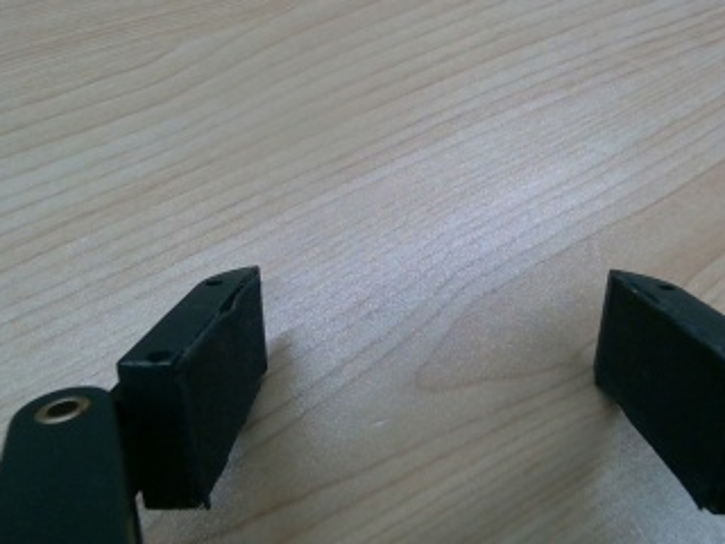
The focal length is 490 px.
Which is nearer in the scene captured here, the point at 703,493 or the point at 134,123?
the point at 703,493

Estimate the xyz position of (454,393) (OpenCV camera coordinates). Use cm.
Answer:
(1.9, 2.5, 10.2)

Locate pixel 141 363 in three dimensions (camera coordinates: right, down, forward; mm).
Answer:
(-27, 11, 62)

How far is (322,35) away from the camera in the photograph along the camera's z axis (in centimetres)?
15.7

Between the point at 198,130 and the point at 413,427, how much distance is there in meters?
0.099

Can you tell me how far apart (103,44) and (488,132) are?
124mm

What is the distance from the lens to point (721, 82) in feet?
0.463

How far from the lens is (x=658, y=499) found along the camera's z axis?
0.299 ft

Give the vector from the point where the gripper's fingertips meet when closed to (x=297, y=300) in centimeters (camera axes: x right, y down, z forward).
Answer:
(-2.9, -0.1, 0.0)

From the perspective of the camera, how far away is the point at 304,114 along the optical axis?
0.461ft

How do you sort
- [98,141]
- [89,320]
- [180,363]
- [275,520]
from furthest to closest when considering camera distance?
[98,141]
[89,320]
[275,520]
[180,363]

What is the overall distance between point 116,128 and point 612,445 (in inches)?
5.82

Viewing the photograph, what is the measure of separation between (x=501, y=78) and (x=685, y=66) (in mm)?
57

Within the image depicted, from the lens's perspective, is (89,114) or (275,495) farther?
(89,114)

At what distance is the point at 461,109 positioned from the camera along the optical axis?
13.9 cm

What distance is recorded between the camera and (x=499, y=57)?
14.9 cm

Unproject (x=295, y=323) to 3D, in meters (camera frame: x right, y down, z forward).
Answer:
(-0.015, 0.011, 0.111)

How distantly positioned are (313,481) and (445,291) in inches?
1.94

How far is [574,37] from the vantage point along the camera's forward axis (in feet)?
0.501

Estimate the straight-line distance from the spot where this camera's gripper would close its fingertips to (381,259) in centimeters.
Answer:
1.5

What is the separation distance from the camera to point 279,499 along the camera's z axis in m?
0.094

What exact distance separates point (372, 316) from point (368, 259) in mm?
15

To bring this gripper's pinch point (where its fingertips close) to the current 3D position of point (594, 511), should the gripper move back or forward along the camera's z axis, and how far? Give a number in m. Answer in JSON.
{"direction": "back", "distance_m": 0.022}

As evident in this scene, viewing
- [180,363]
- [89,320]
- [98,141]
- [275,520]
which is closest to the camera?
[180,363]

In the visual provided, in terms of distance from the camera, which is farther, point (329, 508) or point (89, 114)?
point (89, 114)

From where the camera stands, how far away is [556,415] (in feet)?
0.325

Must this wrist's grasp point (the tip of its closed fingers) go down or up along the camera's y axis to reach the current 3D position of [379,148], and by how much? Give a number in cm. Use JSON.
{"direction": "up", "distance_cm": 4.1}
